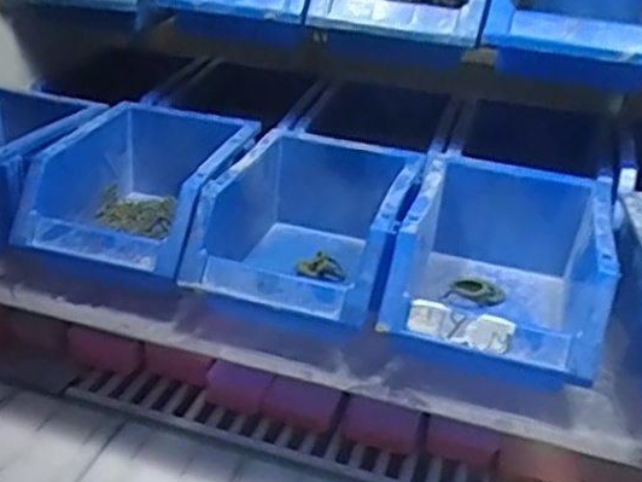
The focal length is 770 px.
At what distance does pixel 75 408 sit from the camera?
22.27 inches

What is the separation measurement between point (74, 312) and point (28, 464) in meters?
0.109

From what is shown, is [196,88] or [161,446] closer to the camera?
[161,446]

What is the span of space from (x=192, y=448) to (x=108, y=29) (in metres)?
0.369

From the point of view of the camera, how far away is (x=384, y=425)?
1.891ft

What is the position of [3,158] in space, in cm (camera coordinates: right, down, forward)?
(-22.1, -5.7, 52.6)

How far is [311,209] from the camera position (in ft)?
2.088

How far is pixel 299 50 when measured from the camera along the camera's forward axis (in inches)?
28.88

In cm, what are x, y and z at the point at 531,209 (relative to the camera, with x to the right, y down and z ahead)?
(15.1, -2.2, 58.2)

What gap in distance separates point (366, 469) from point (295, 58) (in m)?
0.395

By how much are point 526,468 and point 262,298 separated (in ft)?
0.735

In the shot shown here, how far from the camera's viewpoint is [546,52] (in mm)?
551

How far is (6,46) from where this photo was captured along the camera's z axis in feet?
2.194

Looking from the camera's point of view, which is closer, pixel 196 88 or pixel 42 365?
pixel 42 365

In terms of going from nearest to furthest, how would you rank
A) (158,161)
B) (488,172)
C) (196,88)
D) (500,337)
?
(500,337), (488,172), (158,161), (196,88)

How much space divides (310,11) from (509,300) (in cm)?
24.9

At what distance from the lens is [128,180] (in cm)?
63.8

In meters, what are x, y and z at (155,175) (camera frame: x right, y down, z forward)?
(-0.143, -0.056, 0.661)

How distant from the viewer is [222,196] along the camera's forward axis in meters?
0.505

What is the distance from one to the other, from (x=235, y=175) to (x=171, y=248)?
70mm

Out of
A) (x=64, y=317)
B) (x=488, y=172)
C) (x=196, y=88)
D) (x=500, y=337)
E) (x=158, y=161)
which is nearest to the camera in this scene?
(x=500, y=337)

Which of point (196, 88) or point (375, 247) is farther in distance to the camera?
point (196, 88)

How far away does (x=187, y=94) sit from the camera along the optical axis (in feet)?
2.455
